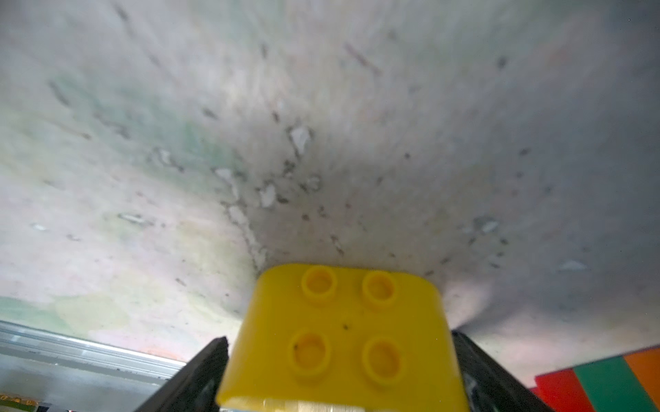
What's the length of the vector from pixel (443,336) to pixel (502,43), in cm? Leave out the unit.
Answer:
6.2
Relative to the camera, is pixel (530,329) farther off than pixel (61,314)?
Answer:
No
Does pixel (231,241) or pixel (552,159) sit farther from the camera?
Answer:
pixel (231,241)
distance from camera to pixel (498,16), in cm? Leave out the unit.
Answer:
3.1
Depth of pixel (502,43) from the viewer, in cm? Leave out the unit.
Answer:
3.3
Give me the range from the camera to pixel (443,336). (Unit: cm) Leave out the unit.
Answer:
6.4
